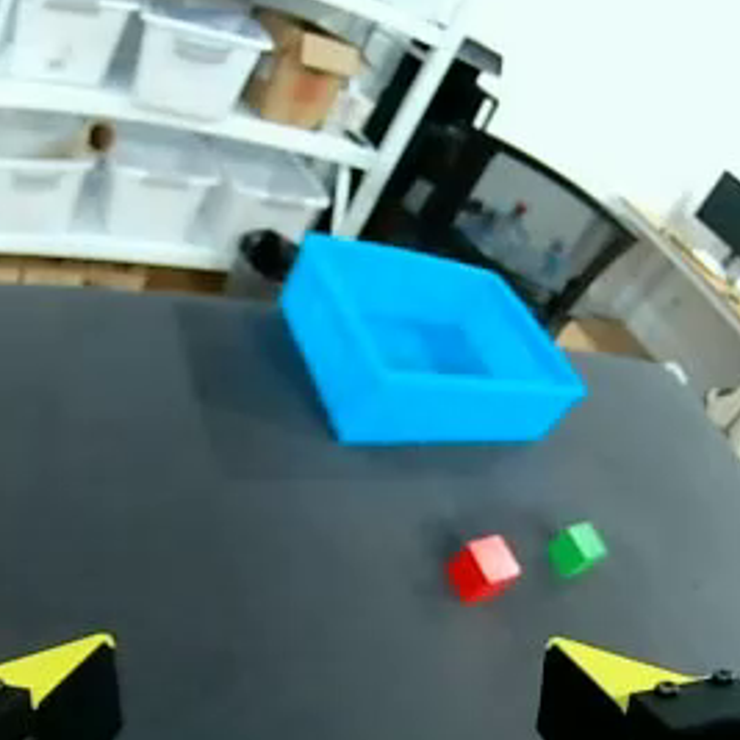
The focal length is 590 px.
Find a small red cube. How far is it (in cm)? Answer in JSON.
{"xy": [486, 569], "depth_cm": 34.6}
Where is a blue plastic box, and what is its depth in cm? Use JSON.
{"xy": [425, 350], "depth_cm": 53.9}
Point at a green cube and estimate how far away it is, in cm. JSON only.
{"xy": [577, 544], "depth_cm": 40.3}
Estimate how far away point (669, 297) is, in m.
2.978
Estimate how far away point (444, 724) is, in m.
0.290
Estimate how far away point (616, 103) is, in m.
2.157
